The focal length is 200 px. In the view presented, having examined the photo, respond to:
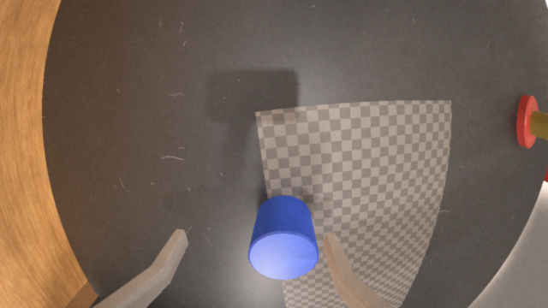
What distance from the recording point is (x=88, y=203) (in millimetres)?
204

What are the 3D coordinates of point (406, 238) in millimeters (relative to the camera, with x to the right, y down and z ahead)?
(162, 103, 189)

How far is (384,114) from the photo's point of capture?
15.5 centimetres

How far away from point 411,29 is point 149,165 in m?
0.297

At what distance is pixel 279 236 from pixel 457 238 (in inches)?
11.58

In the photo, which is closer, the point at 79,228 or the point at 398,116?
the point at 398,116

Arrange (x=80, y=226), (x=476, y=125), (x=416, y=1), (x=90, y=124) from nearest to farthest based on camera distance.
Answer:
(x=416, y=1) → (x=476, y=125) → (x=90, y=124) → (x=80, y=226)

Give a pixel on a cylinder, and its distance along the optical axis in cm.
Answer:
(283, 238), 12.6 cm

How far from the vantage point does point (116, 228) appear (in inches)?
8.25

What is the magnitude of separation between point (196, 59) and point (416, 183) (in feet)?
0.810

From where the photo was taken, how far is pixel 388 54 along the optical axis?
14.1 cm

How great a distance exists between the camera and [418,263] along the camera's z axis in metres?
0.201

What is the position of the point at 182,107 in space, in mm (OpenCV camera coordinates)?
(-82, -42, 162)

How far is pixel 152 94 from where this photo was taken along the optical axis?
16.0 centimetres

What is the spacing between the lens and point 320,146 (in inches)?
6.51

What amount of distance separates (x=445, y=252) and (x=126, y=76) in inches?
19.00

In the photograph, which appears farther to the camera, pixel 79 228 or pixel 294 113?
pixel 79 228

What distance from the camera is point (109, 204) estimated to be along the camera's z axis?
0.199 meters
